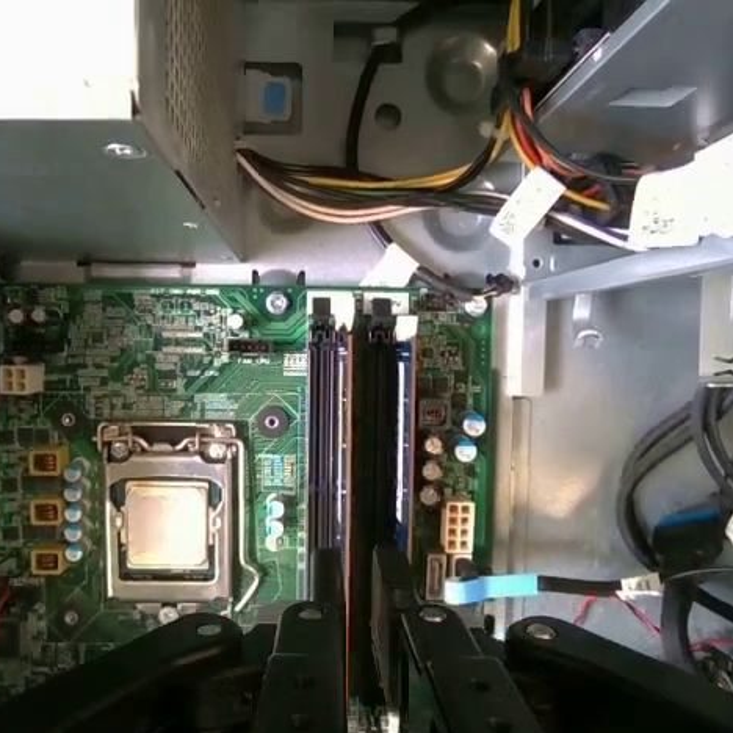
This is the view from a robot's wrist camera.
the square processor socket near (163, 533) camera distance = 225 millimetres
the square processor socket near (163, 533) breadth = 31 millimetres
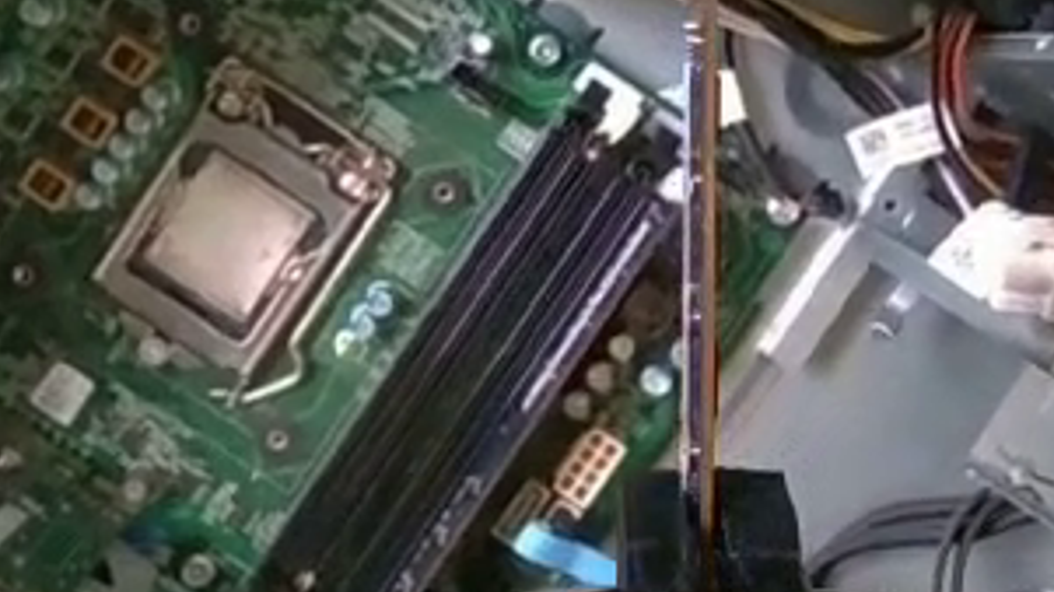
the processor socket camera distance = 340 millimetres
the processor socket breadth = 49 millimetres
